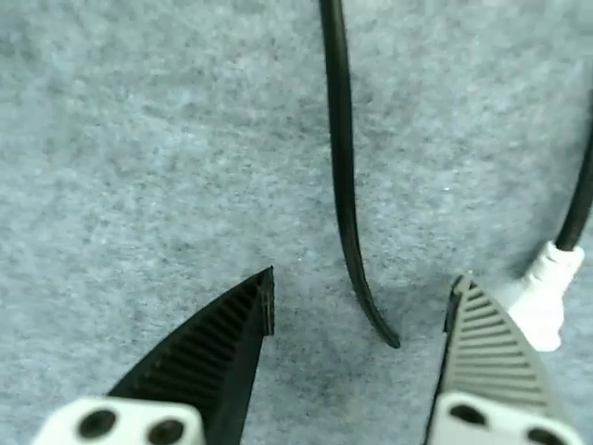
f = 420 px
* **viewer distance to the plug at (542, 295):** 12.4 centimetres
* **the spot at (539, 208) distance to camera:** 11.9 centimetres
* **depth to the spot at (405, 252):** 13.0 centimetres
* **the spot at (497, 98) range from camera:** 10.4 centimetres
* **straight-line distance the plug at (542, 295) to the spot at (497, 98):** 6.0 centimetres
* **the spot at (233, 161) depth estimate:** 11.6 centimetres
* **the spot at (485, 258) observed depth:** 13.0 centimetres
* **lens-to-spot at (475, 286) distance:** 11.2 centimetres
